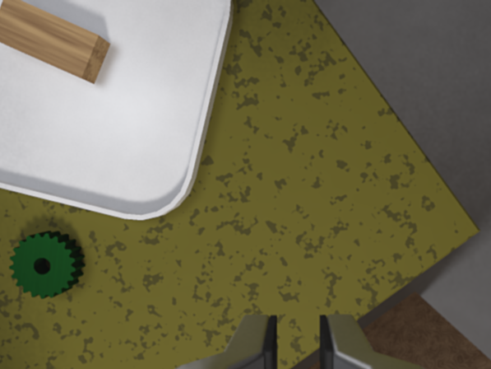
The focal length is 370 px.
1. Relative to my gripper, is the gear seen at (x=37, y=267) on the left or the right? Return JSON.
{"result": "left"}
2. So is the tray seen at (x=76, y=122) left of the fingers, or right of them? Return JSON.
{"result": "left"}
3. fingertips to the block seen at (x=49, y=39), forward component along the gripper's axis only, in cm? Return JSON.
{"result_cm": 10.8}
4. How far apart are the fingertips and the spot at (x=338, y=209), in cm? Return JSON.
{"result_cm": 13.3}
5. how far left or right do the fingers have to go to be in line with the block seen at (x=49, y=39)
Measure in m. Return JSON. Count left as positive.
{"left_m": 0.148}
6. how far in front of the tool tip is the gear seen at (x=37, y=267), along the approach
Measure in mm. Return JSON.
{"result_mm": 115}
